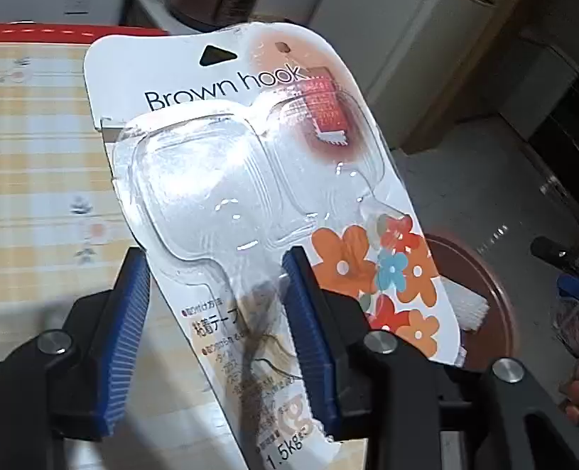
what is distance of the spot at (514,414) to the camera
approx. 6.7 centimeters
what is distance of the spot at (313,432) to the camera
approx. 13.4 centimeters
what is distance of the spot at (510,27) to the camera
approx. 162.0 centimeters
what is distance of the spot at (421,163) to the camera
approx. 213.4 centimeters
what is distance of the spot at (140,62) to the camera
approx. 13.4 centimeters
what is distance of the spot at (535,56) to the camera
approx. 257.2 centimeters
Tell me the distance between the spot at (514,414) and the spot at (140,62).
approx. 14.6 centimeters
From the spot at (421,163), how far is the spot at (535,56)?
approx. 145.3 centimeters
